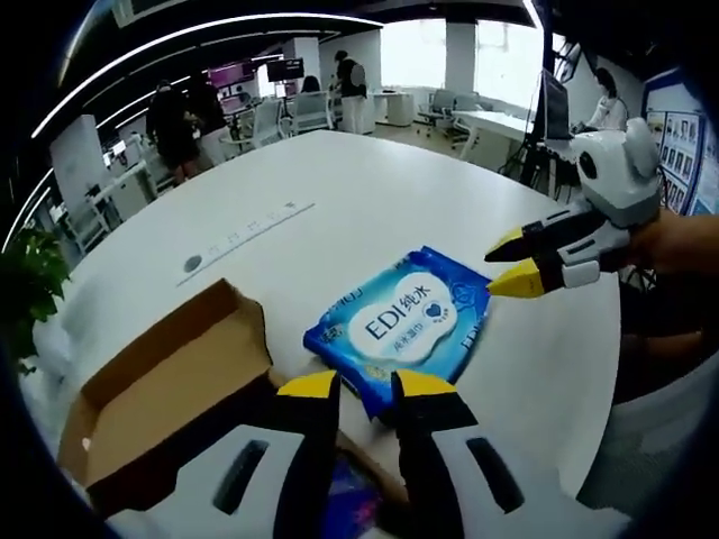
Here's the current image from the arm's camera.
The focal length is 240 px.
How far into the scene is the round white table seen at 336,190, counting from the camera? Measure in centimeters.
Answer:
46.3 centimeters
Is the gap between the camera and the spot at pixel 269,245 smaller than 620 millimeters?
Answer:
yes
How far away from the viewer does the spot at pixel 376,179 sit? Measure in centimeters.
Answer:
49.6 centimeters
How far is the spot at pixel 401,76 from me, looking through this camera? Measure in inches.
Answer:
153.6 inches
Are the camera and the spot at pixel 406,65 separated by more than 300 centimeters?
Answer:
yes
